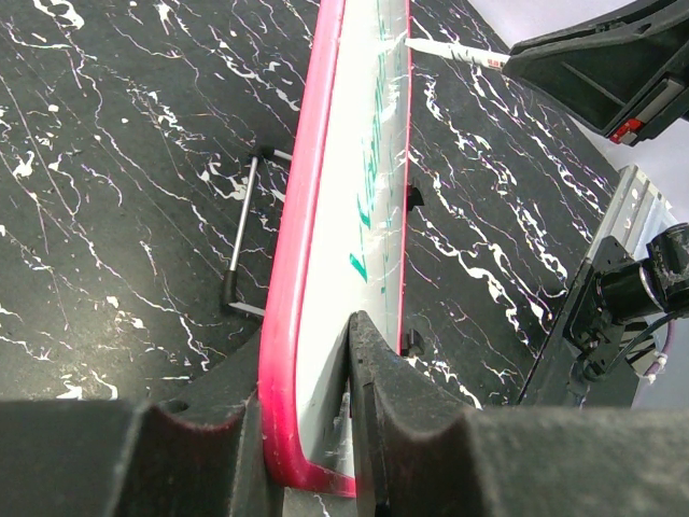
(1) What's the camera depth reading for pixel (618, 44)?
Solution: approximately 28.0 centimeters
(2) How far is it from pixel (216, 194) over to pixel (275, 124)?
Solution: approximately 9.8 centimeters
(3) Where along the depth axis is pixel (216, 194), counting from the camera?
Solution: approximately 36.8 centimeters
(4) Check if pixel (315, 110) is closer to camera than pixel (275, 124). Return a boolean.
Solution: true
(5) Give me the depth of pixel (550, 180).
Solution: approximately 61.7 centimeters
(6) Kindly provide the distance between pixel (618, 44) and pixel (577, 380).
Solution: approximately 34.8 centimeters
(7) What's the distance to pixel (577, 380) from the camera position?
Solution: approximately 50.0 centimeters
